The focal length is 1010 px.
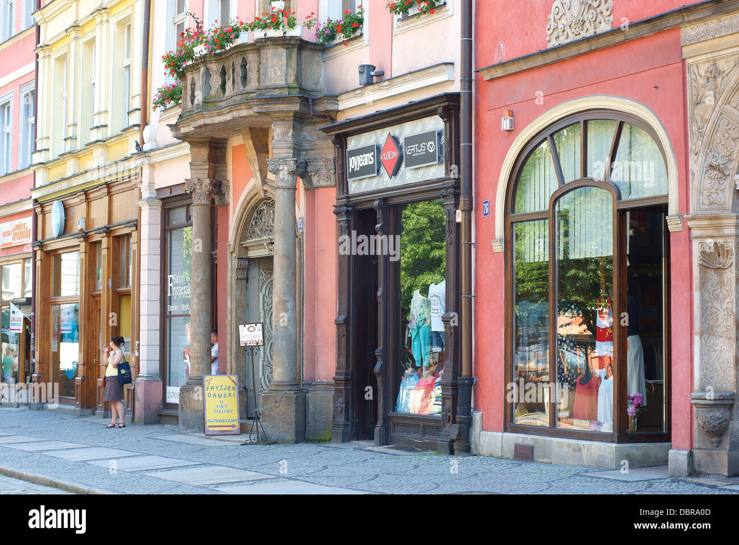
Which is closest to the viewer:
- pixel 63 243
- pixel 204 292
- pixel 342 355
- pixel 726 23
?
pixel 726 23

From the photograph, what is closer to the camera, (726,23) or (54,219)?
(726,23)

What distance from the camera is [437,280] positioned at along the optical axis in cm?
1372

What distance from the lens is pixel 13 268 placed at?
27.5m

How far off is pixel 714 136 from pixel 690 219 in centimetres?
84

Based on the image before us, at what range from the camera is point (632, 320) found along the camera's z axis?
37.3 ft

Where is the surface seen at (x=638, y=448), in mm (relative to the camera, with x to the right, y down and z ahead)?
(2899, 1901, 10828)

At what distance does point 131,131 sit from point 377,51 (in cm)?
838

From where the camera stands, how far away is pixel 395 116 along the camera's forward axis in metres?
14.0

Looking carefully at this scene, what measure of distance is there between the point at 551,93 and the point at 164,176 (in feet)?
33.5

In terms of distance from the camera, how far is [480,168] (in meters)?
12.8

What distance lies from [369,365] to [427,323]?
5.00 feet

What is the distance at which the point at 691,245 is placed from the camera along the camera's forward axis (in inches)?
392

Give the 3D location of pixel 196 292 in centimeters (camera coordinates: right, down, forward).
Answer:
(-311, 35, 1808)

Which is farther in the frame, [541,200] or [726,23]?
[541,200]

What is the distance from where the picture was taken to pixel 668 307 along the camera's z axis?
11.2 meters

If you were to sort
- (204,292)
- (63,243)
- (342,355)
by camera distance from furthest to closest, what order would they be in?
1. (63,243)
2. (204,292)
3. (342,355)

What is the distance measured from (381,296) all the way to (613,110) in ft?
15.5

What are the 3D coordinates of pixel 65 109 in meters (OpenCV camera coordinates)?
(-7.71, -4.15, 25.52)

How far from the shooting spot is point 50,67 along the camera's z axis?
25688mm

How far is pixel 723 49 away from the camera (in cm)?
970

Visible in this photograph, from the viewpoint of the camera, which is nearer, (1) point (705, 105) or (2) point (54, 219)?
(1) point (705, 105)
